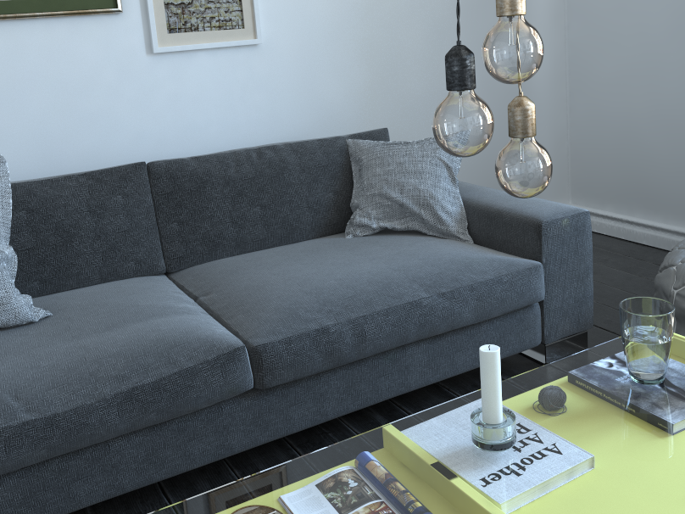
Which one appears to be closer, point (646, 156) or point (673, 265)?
point (673, 265)

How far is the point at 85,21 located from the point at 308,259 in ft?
3.83

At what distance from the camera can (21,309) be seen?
2015mm

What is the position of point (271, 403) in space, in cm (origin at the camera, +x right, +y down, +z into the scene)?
(-18, 37, 194)

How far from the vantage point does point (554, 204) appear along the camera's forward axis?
2409 mm

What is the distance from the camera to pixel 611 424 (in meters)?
10.9

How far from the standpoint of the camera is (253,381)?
6.23 ft

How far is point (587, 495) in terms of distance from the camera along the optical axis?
419 inches

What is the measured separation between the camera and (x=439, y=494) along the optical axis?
1132 centimetres

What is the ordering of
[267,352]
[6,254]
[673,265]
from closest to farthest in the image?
[267,352]
[6,254]
[673,265]

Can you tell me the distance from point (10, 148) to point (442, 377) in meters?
1.64

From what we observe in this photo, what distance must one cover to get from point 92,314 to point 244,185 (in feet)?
2.35

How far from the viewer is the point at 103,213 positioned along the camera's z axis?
2.37 metres

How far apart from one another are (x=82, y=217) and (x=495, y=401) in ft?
5.11

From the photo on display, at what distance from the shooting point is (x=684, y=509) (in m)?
9.99

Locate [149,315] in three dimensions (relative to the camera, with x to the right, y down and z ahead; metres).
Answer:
(-0.52, 0.15, 2.04)

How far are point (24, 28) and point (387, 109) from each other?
149cm

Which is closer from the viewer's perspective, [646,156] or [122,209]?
[122,209]

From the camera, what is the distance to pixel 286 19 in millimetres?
2933

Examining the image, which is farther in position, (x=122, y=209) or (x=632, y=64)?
(x=632, y=64)

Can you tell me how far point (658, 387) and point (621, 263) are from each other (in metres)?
8.37

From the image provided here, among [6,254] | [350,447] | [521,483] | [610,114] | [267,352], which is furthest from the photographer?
[350,447]

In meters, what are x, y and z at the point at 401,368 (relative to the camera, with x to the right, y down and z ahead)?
(0.16, 0.31, 2.12)
